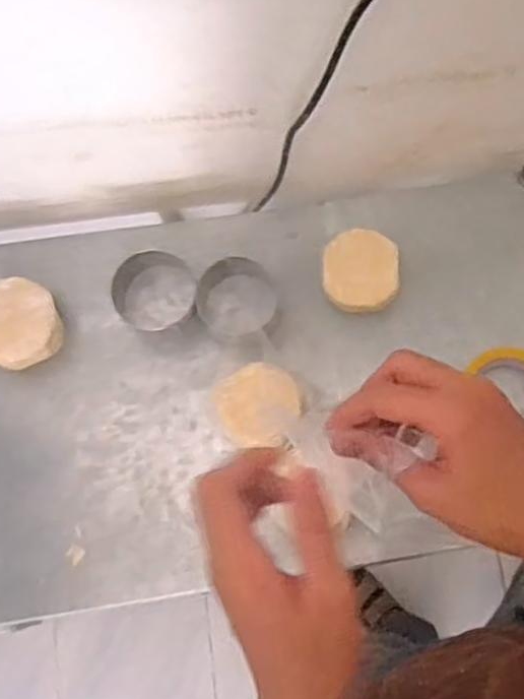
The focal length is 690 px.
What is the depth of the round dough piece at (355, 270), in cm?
71.7
